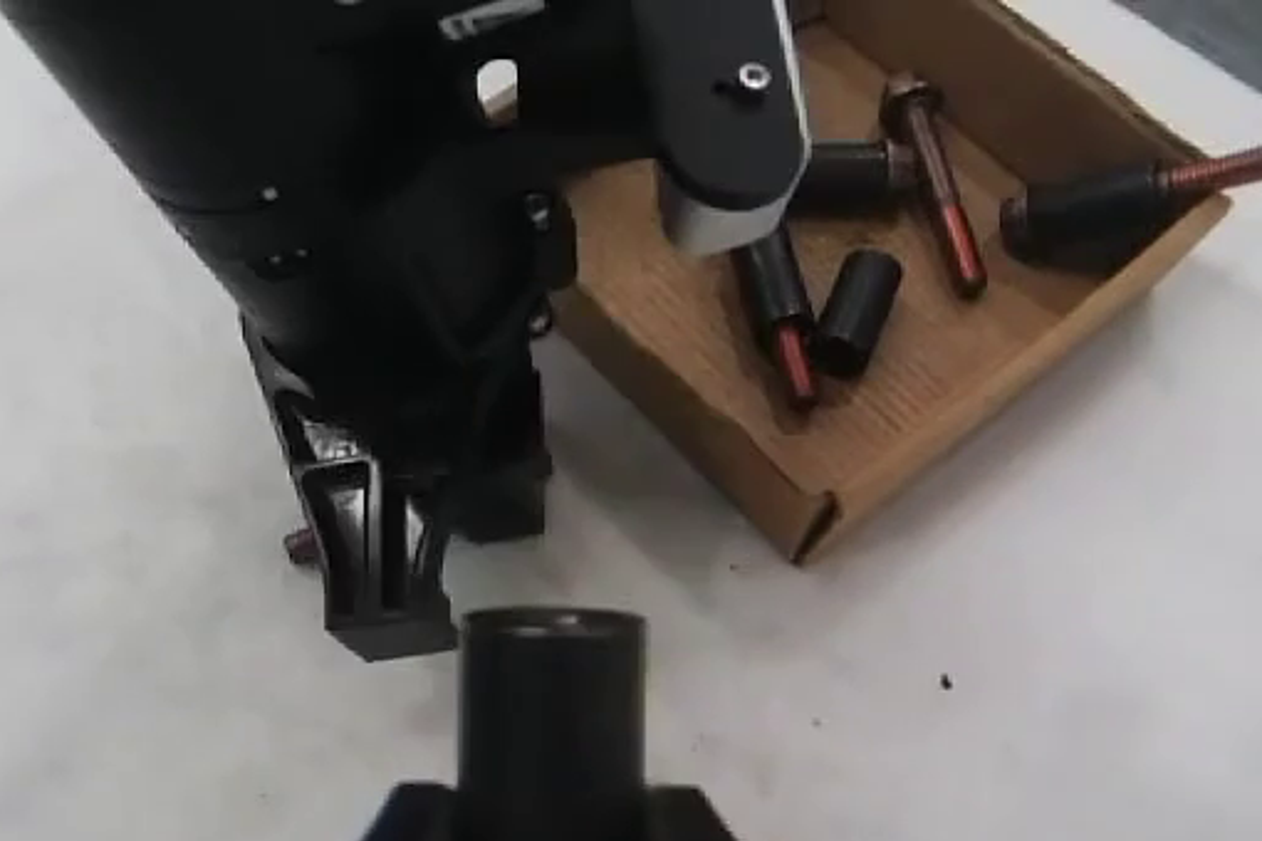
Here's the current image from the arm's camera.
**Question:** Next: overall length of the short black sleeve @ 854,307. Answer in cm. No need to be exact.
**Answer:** About 4 centimeters

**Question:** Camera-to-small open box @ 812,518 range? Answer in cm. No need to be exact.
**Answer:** About 30 centimeters

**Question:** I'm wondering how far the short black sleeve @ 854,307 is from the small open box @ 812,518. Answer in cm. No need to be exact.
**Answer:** About 7 centimeters

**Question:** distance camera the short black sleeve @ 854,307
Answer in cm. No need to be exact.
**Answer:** About 33 centimeters

